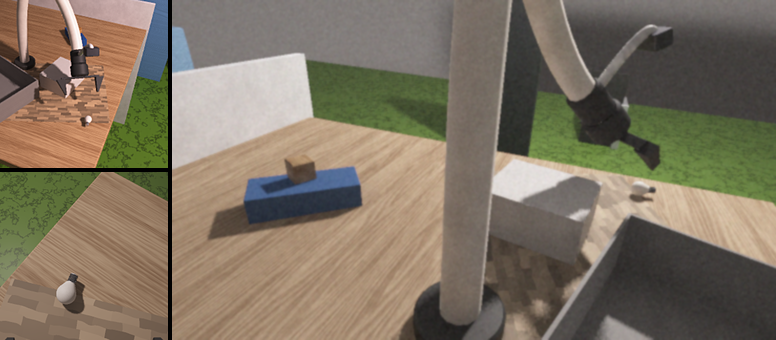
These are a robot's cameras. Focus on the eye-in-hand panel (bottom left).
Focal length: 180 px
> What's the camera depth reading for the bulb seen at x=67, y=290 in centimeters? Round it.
22 cm.
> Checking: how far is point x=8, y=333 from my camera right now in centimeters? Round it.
21 cm.
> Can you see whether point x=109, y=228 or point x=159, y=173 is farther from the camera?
Point x=159, y=173.
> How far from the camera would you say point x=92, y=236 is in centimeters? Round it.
28 cm.
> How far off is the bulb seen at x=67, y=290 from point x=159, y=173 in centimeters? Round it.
162 cm.
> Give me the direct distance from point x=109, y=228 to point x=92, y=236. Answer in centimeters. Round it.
3 cm.
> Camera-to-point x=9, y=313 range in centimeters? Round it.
22 cm.
